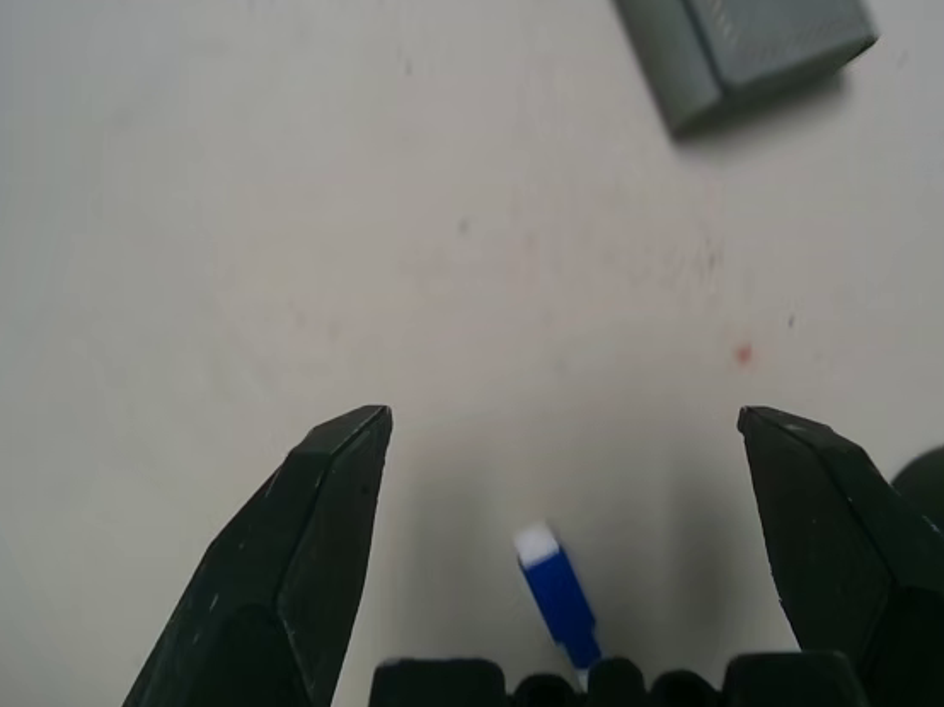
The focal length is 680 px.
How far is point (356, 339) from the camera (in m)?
0.18
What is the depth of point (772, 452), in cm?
11.2
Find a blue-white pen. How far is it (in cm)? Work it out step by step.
Position in the image: (558, 602)
Opposite edges: (539, 610), (584, 590)
Size in the image = sqrt((584 - 539)^2 + (610 - 590)^2) = 49 px
True size ≈ 1.4 cm
Distance from the camera = focal length * true size / size in the image = 680 * 1.4 / 49 = 19.4 cm
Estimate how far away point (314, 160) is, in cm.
18.2
